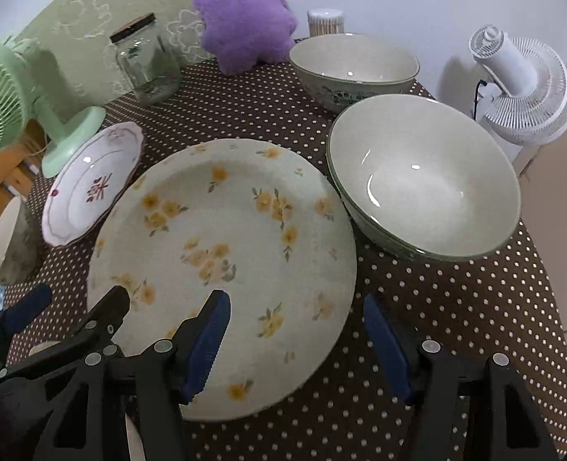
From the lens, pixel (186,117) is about 11.5 inches away.
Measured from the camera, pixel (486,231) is 4.4 inches away.
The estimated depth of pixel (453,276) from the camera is 6.2 inches.
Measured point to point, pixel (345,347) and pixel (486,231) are 4.5 inches apart.
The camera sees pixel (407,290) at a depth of 6.3 inches.
